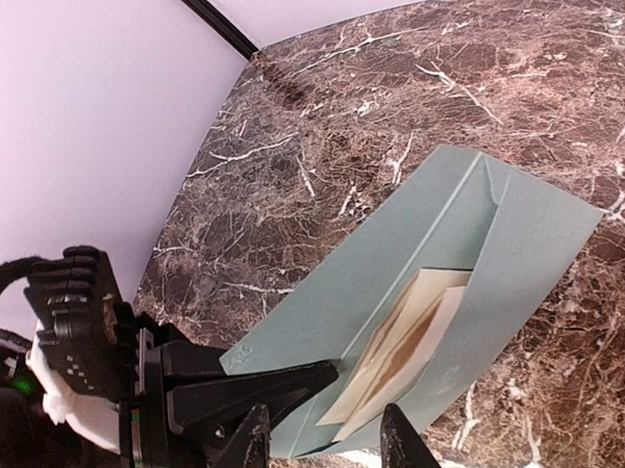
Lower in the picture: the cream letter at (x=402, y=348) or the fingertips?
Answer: the fingertips
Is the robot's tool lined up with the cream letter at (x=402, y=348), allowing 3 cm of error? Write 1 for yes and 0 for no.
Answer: 0
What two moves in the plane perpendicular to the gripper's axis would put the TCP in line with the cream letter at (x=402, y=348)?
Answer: right: 3.7 cm; down: 2.8 cm
